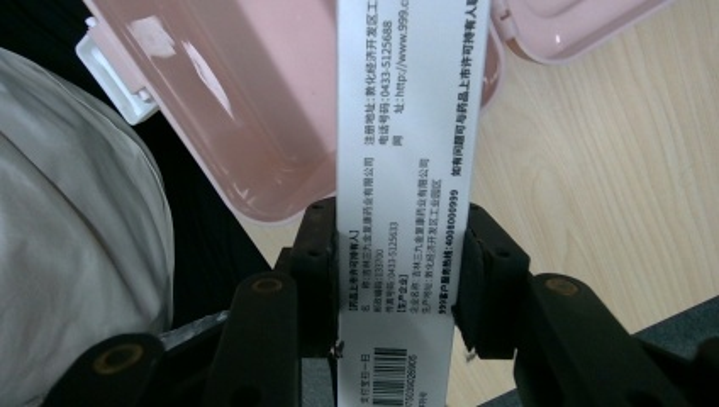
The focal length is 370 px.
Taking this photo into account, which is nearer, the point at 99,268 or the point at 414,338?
the point at 414,338

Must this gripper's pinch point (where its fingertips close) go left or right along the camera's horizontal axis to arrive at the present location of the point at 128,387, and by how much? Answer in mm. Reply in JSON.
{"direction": "left", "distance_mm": 40}

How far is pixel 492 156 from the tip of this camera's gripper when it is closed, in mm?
240

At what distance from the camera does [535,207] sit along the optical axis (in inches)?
13.23

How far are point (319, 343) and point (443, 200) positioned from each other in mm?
42

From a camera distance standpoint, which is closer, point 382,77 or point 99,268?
point 382,77

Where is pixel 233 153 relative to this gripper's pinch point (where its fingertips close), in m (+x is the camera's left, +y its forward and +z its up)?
(0.088, 0.120, 0.040)

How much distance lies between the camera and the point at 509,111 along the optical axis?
1.015ft

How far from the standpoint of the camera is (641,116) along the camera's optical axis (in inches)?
12.39

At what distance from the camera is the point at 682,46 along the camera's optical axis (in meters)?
0.299

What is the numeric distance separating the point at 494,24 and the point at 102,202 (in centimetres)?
34.8

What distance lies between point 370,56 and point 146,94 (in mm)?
148

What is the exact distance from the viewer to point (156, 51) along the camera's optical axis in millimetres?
194

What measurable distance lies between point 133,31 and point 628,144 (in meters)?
0.379

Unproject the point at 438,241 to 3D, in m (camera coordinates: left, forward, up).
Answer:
(-0.019, 0.088, -0.009)

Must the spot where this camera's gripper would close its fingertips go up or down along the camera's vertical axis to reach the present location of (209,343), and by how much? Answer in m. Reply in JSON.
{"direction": "down", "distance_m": 0.017}

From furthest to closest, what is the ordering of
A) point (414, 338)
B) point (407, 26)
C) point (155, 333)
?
point (155, 333)
point (414, 338)
point (407, 26)

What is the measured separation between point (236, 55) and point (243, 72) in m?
0.013

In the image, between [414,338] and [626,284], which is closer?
[414,338]

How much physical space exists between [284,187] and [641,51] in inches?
12.17

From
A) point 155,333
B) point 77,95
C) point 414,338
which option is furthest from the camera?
point 155,333

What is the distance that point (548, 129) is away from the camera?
315 mm

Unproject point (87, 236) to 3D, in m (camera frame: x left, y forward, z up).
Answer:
(0.229, 0.309, -0.027)

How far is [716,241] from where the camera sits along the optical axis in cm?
35.3

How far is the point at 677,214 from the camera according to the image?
0.343 meters

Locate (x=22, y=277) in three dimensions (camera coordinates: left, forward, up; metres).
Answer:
(0.239, 0.260, -0.052)

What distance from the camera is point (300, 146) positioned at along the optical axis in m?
0.307
